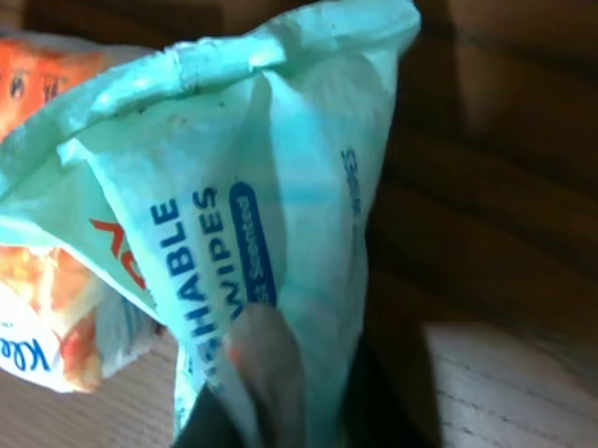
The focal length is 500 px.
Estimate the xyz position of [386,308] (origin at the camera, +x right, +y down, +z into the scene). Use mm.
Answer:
(19, 18, 108)

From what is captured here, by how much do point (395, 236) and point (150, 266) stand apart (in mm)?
56

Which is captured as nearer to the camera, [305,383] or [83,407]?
[305,383]

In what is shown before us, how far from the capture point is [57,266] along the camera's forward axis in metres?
0.10

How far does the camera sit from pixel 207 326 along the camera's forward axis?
6.5cm

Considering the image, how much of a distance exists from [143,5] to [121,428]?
0.12 m

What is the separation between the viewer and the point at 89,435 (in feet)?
0.49

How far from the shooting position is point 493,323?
10.1cm

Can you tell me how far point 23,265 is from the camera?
3.81 inches

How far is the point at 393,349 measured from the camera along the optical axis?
0.11m

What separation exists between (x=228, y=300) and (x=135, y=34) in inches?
3.06

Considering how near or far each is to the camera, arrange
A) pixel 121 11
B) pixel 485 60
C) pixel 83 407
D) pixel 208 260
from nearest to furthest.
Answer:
1. pixel 208 260
2. pixel 485 60
3. pixel 121 11
4. pixel 83 407

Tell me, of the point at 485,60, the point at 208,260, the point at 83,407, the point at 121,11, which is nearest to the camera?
the point at 208,260

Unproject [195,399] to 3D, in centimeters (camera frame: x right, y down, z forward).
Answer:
(-1.5, 2.5, 7.0)

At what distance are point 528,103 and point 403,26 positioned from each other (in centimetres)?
2.7

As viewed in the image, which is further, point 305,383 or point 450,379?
point 450,379

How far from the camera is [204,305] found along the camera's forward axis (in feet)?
0.21

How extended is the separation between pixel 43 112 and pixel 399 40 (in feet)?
0.19

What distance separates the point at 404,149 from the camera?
0.323 ft

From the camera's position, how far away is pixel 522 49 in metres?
0.09

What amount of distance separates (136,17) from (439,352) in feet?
0.33

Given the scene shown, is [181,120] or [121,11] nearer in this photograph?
[181,120]

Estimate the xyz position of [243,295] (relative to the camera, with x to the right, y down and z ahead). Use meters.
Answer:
(-0.007, 0.009, 0.066)
